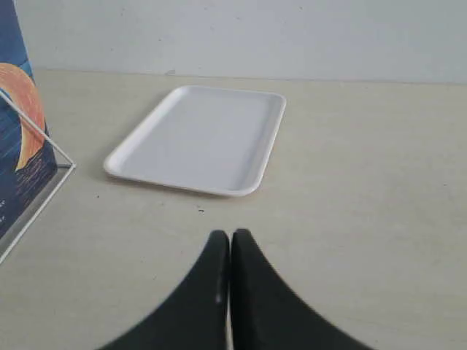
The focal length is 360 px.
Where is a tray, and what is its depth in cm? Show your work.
Location: (201, 139)
Edges: (136, 125), (272, 149)
Span in pixels = √((272 - 136)² + (149 - 125)²) = 138 px
Actual span ≈ 19.6 cm
Distance = focal length × actual span / span in pixels = 360 × 19.6 / 138 = 51.1 cm
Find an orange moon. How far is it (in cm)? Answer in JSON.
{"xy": [25, 139], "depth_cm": 37.9}
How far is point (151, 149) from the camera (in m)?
0.479
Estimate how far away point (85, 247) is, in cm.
35.0
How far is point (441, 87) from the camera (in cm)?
61.7
